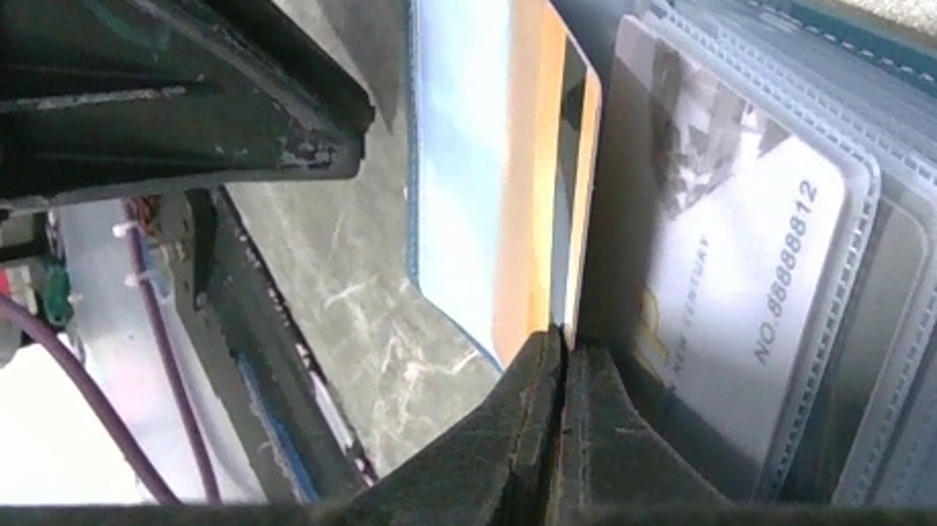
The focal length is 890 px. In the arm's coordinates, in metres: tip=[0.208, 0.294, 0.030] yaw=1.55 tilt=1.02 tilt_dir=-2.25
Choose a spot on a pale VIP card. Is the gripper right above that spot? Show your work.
Pale VIP card: pixel (723, 193)
Where the gripper would land: (658, 324)
Error right in the image ≈ 0.035 m
Error up in the image ≈ 0.035 m
Image right, in the arm's axes = (cos(yaw), sin(yaw)) = (cos(1.55), sin(1.55)) = (0.021, 1.000)
Image up, in the arm's axes = (-sin(yaw), cos(yaw)) = (-1.000, 0.021)
Move = error right · image right + error up · image up = 0.035 · (0.021, 1.000) + 0.035 · (-1.000, 0.021) = (-0.034, 0.036) m
New position = tip + move = (0.208, 0.294) + (-0.034, 0.036) = (0.174, 0.330) m
Distance to move = √((-0.034)² + 0.036²) = 0.050 m
Lined up (within 0.02 m)? 0.050 ≥ 0.02, so no
